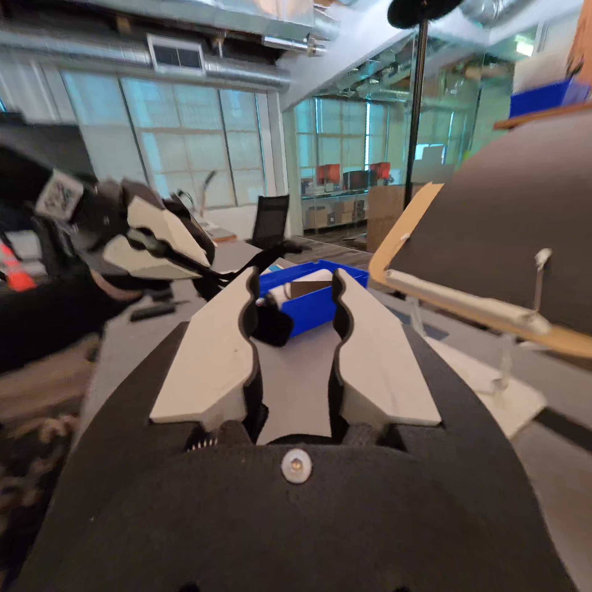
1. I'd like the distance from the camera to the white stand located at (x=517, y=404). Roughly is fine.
Around 0.37 m.
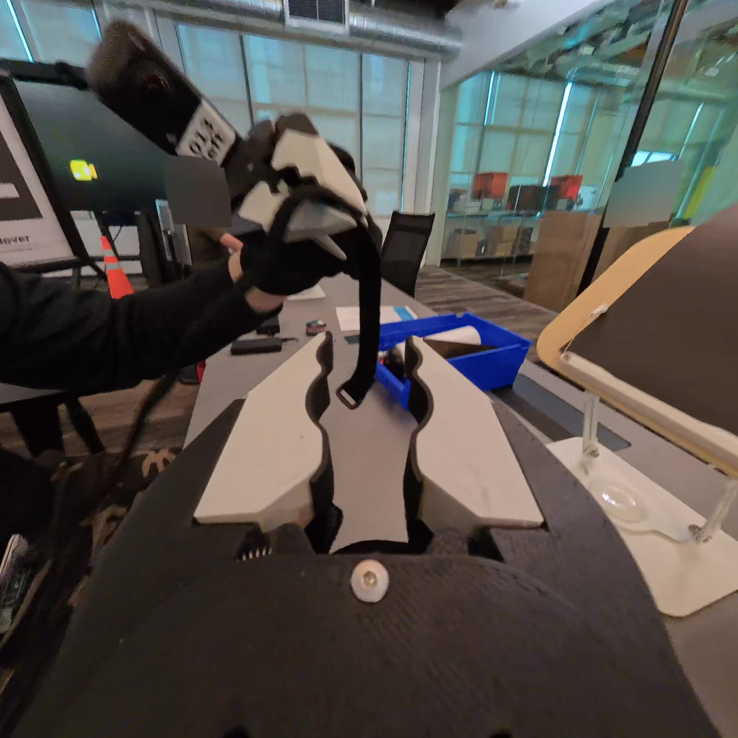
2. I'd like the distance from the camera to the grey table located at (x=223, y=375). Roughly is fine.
Around 0.69 m.
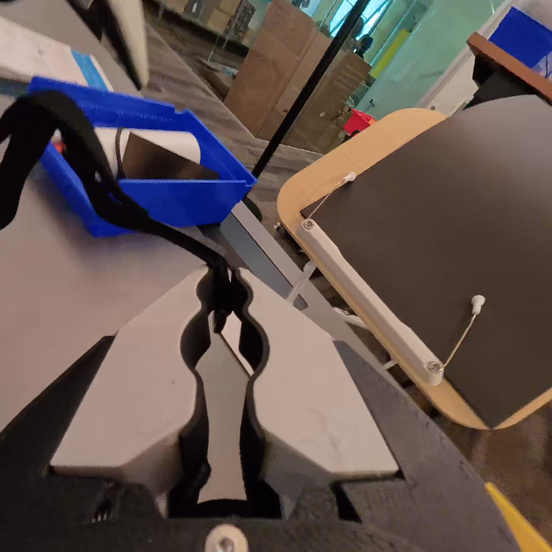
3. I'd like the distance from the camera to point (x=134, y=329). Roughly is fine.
Around 0.09 m.
